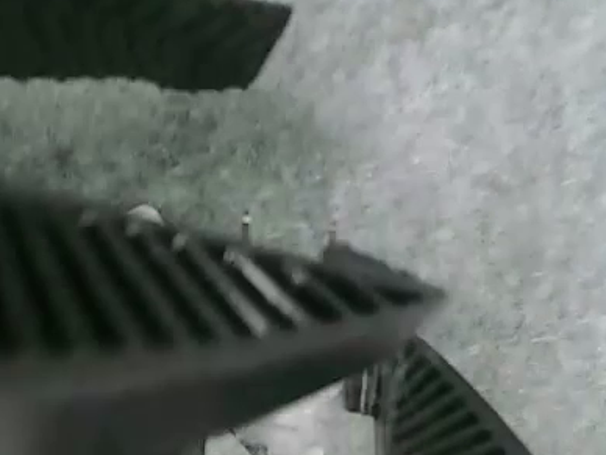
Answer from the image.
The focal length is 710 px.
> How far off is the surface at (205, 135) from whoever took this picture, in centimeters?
22.2
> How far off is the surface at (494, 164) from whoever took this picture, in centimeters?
24.9
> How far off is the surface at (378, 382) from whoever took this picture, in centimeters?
11.4
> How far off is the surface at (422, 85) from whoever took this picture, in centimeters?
23.9
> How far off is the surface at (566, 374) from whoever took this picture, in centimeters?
26.7
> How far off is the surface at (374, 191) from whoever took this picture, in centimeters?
23.9
